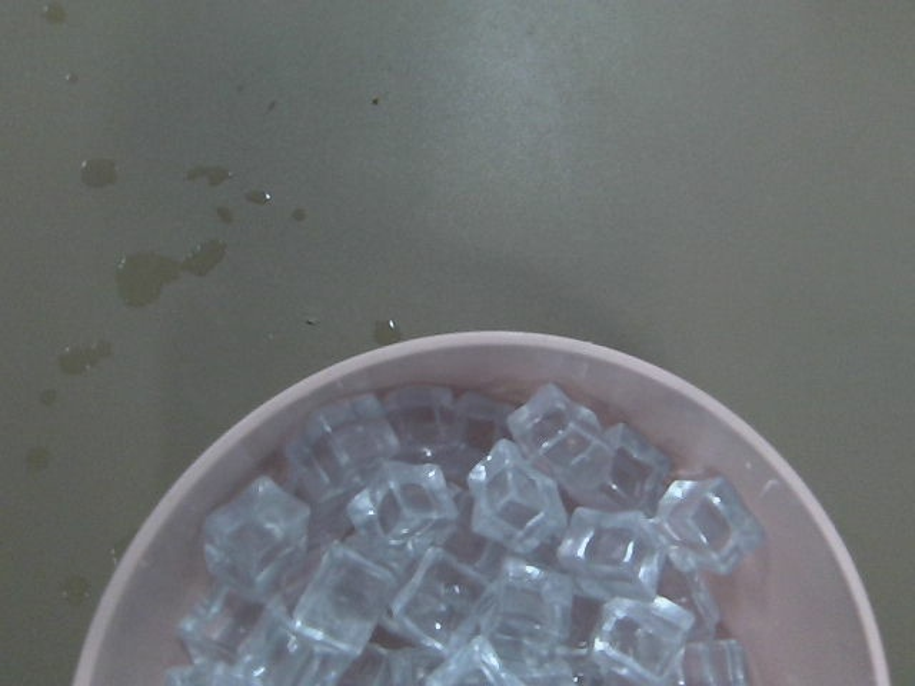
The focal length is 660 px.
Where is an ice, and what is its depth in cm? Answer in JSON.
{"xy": [255, 536], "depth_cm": 18.1}
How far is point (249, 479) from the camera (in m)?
0.18
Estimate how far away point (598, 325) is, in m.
0.27
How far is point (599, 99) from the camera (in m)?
0.28
